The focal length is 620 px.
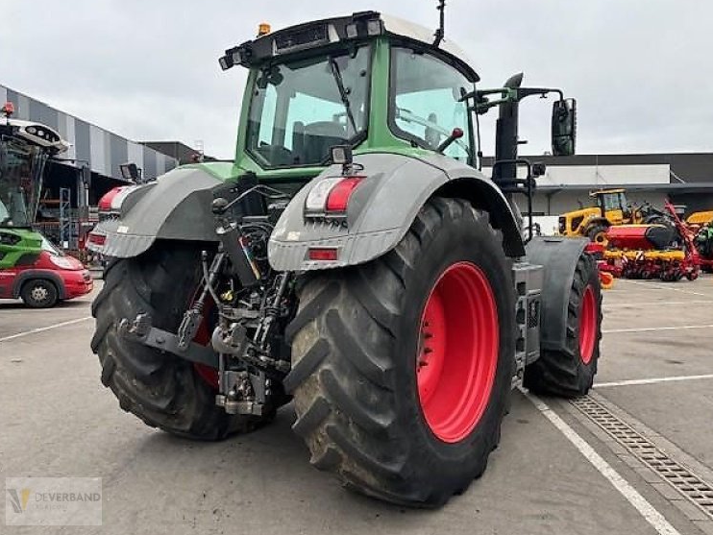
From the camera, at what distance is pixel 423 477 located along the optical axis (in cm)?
279

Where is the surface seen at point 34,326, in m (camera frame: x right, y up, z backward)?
(-4.94, -0.90, -9.55)

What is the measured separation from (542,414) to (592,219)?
20.6 meters

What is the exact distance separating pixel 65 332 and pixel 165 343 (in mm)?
6392

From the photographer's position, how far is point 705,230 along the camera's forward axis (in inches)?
871

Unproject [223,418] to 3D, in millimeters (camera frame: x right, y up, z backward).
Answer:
(-848, -962, -3958)

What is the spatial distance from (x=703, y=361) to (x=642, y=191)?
35.5 m

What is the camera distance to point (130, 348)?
3465mm

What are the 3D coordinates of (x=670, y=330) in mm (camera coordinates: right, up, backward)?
(4637, -937, -9042)

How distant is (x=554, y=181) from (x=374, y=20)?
39.9 metres

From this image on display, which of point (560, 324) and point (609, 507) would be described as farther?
point (560, 324)

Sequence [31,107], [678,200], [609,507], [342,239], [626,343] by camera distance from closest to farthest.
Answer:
1. [342,239]
2. [609,507]
3. [626,343]
4. [31,107]
5. [678,200]

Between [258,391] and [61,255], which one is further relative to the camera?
[61,255]

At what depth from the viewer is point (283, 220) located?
2769mm

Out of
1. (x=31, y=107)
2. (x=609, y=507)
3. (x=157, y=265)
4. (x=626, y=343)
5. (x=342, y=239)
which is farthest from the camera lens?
(x=31, y=107)

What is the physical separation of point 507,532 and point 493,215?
6.13ft

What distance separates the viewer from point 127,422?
4496 millimetres

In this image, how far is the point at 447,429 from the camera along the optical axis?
10.7 feet

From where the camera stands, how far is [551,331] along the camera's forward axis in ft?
15.6

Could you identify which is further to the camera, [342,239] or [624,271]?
[624,271]

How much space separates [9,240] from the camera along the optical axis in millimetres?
11466

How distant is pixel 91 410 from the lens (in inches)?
189

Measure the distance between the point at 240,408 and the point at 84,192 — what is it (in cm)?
1987
